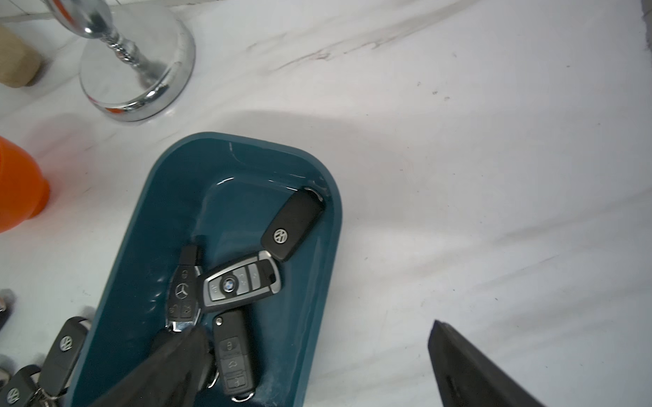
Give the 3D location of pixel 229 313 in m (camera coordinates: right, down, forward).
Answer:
(-0.088, 0.093, 0.209)

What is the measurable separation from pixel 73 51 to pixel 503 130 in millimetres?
565

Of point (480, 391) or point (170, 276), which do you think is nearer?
point (480, 391)

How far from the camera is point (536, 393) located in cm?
19.0

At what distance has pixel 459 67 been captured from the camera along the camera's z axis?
0.831 feet

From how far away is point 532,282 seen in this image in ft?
0.674

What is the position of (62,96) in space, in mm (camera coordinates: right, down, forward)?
(-368, -139, 310)

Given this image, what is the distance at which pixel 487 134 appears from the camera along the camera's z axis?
235 millimetres

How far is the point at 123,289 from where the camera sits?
0.601 ft

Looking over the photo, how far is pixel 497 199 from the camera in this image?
0.222 meters

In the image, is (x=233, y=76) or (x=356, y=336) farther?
(x=233, y=76)

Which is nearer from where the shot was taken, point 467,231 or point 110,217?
point 467,231

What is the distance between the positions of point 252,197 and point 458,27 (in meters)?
0.281

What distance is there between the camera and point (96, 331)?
169 mm

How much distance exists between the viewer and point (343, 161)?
0.804 feet

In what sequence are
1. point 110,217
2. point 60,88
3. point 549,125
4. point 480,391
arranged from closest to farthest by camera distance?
1. point 480,391
2. point 549,125
3. point 110,217
4. point 60,88

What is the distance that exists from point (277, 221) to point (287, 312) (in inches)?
3.15

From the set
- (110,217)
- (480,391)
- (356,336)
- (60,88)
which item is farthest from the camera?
(60,88)

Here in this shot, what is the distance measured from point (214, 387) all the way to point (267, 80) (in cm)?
30.3

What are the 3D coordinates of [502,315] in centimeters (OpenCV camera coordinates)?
(14.6, 8.7, 20.3)

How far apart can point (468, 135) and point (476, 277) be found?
0.410 feet

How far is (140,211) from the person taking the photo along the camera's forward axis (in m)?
0.185

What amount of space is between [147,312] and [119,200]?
5.44 inches
